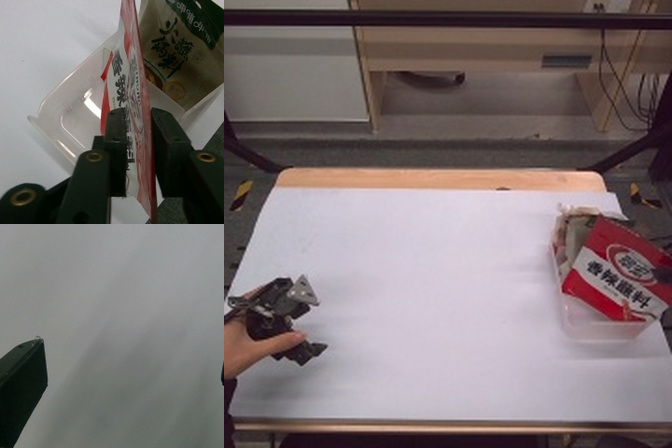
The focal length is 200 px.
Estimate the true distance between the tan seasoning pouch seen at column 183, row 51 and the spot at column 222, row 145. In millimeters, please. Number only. 874
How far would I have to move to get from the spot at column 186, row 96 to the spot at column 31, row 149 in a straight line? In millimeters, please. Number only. 211
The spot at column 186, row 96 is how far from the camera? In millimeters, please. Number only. 229
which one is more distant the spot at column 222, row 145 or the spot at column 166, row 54 spot at column 222, row 145
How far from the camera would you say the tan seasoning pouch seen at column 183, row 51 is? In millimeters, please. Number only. 203
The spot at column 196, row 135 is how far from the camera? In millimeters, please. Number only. 276
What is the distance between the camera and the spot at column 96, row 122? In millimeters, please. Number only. 283
